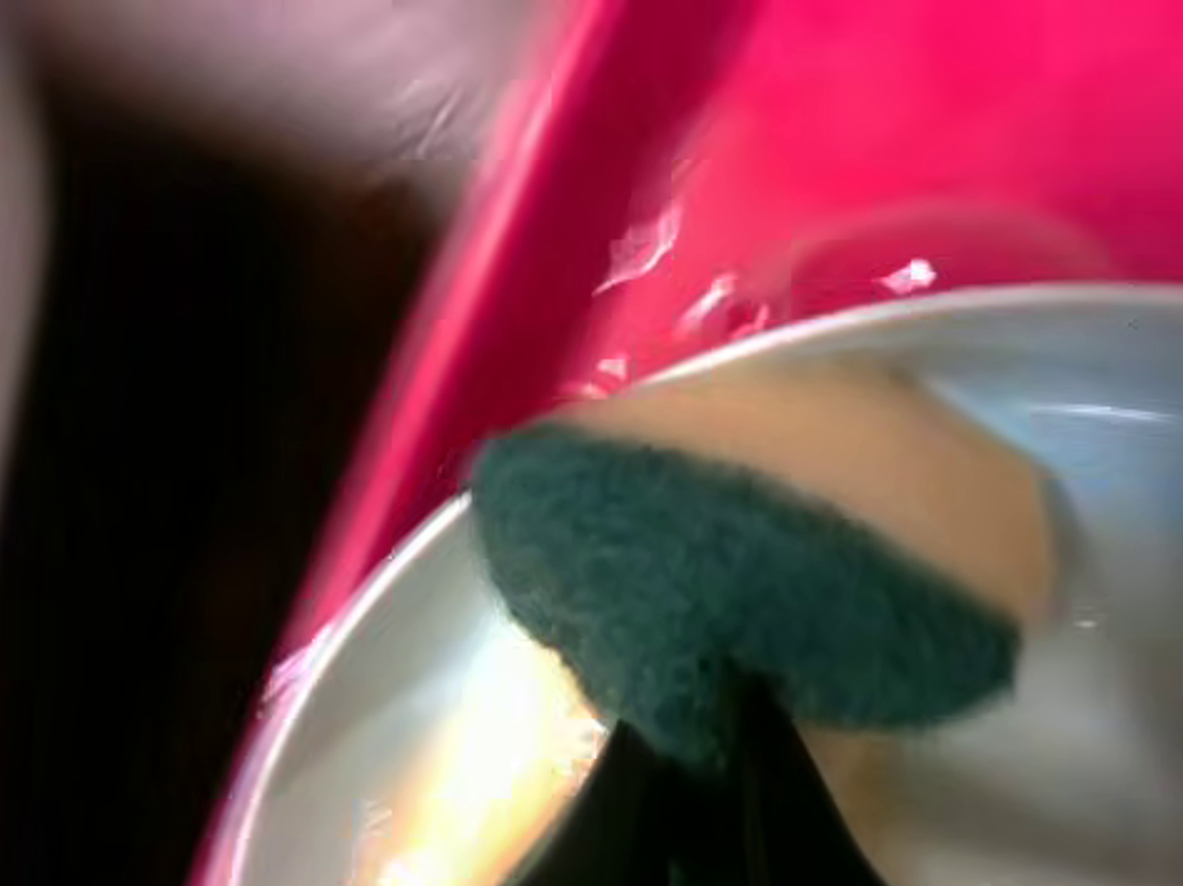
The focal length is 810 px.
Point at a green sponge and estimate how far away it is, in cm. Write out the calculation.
Location: (697, 585)
Edge pixels: (656, 746), (785, 487)
Apparent size = √((785 − 656)² + (746 − 487)²) = 289 px
True size ≈ 2.8 cm
Depth = focal length × true size / apparent size = 810 × 2.8 / 289 = 7.8 cm
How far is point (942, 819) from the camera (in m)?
0.10
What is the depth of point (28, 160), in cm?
10.1
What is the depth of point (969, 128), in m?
0.09
